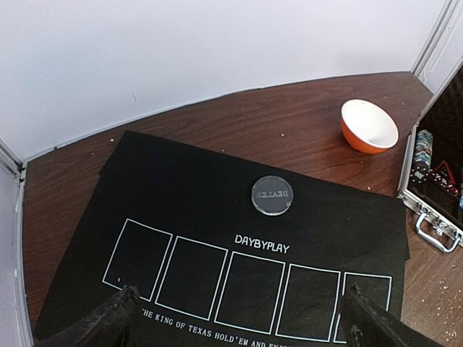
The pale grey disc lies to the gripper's right.
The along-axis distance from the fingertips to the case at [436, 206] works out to 0.214 meters.
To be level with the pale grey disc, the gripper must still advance 0.243 meters.
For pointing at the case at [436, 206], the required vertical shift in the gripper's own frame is down.
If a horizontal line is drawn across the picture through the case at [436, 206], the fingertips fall below it.
